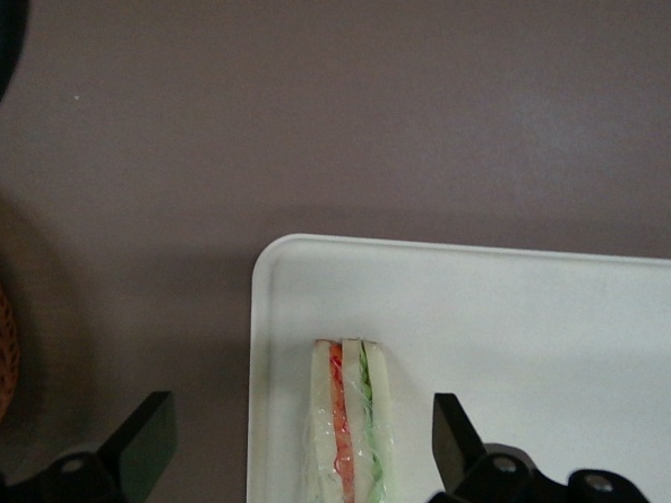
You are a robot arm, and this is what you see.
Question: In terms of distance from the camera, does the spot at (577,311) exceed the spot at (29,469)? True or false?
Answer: False

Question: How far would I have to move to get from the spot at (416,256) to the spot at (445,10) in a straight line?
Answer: 15.7 centimeters

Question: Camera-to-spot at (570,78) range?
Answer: 27.3 centimeters

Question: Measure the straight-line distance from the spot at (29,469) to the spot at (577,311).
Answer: 43.4 centimeters

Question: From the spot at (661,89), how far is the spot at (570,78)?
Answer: 5.4 centimeters

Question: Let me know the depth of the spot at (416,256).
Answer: 29.5 centimeters

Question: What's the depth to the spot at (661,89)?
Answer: 26.8 centimeters

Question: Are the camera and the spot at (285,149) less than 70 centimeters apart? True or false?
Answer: True

